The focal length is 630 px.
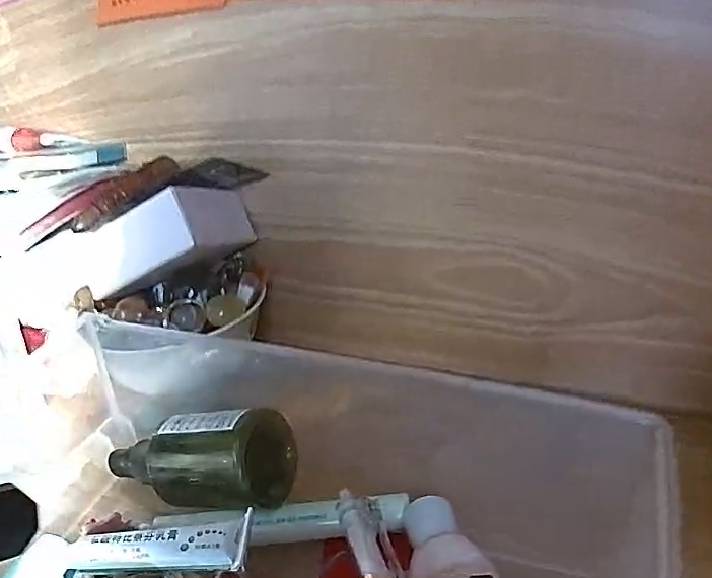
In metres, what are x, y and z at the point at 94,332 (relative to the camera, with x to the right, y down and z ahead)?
(-0.123, 0.017, 0.280)

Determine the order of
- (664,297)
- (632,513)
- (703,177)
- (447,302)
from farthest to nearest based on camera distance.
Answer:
(447,302) > (664,297) > (703,177) > (632,513)

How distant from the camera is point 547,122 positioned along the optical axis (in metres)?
0.293

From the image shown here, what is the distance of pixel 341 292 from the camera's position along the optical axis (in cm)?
36.7

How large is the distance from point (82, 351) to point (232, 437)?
0.320ft

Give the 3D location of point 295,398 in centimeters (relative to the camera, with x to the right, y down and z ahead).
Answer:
(-2.5, 4.4, 25.3)

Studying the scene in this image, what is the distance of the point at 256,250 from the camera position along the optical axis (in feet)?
1.225

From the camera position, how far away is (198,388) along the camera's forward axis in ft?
0.891

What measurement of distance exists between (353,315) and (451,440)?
147 mm

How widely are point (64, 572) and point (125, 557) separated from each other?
0.042m

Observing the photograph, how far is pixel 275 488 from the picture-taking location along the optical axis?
9.42 inches

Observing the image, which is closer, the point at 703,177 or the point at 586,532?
the point at 586,532

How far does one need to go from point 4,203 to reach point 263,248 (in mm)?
152

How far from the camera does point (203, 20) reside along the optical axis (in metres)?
0.324

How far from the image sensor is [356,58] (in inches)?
12.22

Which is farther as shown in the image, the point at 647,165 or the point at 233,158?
the point at 233,158

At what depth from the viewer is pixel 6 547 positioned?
126 mm

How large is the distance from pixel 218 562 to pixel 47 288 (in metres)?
0.205

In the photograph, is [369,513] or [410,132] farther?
[410,132]

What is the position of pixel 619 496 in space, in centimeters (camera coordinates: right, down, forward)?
(10.2, 7.4, 21.6)

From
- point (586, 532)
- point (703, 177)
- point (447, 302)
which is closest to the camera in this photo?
point (586, 532)

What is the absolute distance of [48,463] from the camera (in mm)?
255
